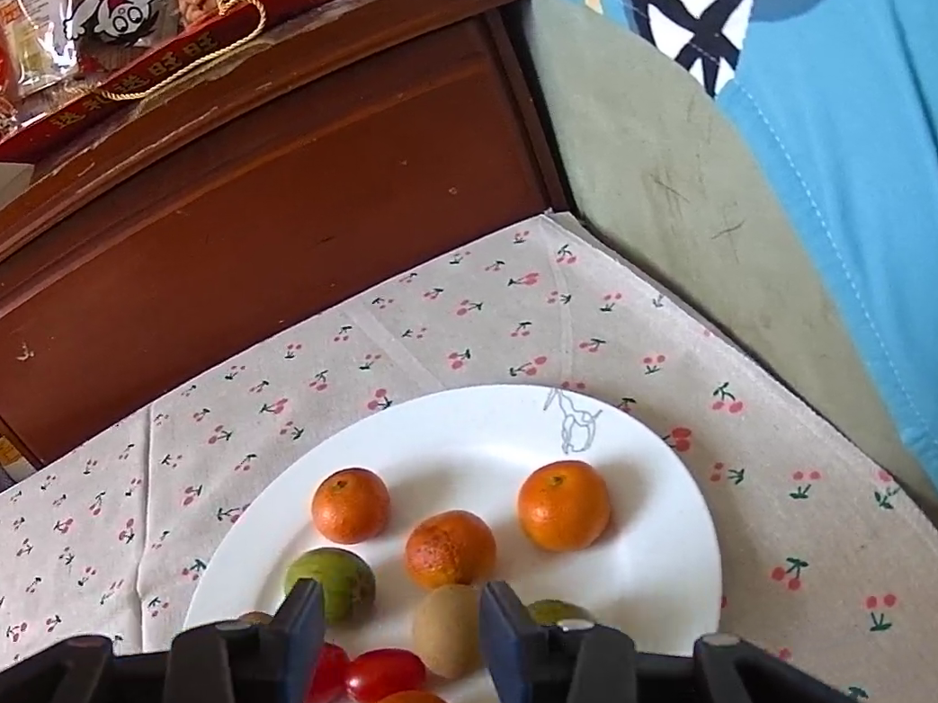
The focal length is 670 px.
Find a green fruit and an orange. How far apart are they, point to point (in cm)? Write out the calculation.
Green fruit: pixel (347, 582), depth ≈ 22.8 cm
Orange: pixel (562, 505), depth ≈ 21.4 cm
Gap in the image plane ≈ 7.6 cm
Depth gap = 22.8 - 21.4 = 1.4 cm
Total distance = sqrt(gap in the image plane^2 + depth gap^2) = sqrt(7.6^2 + 1.4^2) = 7.7 cm
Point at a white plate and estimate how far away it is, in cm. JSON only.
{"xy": [457, 448], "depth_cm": 28.0}
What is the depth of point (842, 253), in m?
0.150
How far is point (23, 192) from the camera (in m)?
0.338
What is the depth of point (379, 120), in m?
0.364
